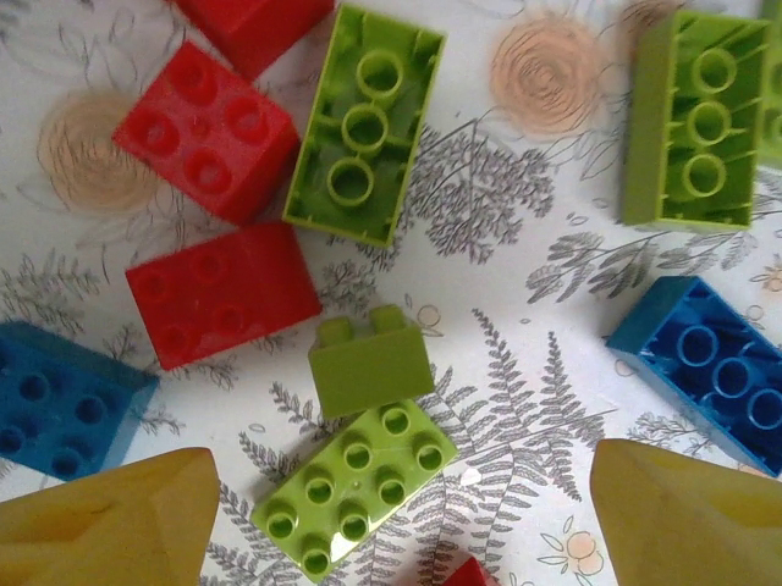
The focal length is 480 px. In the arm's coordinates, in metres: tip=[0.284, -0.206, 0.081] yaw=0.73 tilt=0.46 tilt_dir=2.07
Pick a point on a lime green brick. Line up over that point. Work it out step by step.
Lime green brick: at (697, 116)
Where the gripper would land: (383, 405)
Offset right in the picture: about 0.100 m
Offset up in the picture: about 0.089 m
Picture right, in the arm's axes = (cos(yaw), sin(yaw)) = (cos(0.73), sin(0.73)) = (0.745, 0.667)
Picture up, in the arm's axes = (-sin(yaw), cos(yaw)) = (-0.667, 0.745)
Move = offset right * picture right + offset up * picture up = 0.100 * (0.745, 0.667) + 0.089 * (-0.667, 0.745) = (0.015, 0.133) m
Target = tip + move = (0.284, -0.206) + (0.015, 0.133) = (0.299, -0.073) m
Distance to move = sqrt(0.015^2 + 0.133^2) = 0.134 m
Already lined up (within 0.02 m)? 0.134 >= 0.02, so no
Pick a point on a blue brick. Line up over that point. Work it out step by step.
Blue brick: at (71, 399)
Where the gripper would land: (383, 405)
Offset right in the picture: about -0.088 m
Offset up in the picture: about 0.006 m
Picture right, in the arm's axes = (cos(yaw), sin(yaw)) = (cos(0.73), sin(0.73)) = (0.745, 0.667)
Picture up, in the arm's axes = (-sin(yaw), cos(yaw)) = (-0.667, 0.745)
Move = offset right * picture right + offset up * picture up = -0.088 * (0.745, 0.667) + 0.006 * (-0.667, 0.745) = (-0.070, -0.054) m
Target = tip + move = (0.284, -0.206) + (-0.070, -0.054) = (0.214, -0.260) m
Distance to move = sqrt((-0.070)^2 + (-0.054)^2) = 0.088 m
Already lined up (within 0.02 m)? 0.088 >= 0.02, so no
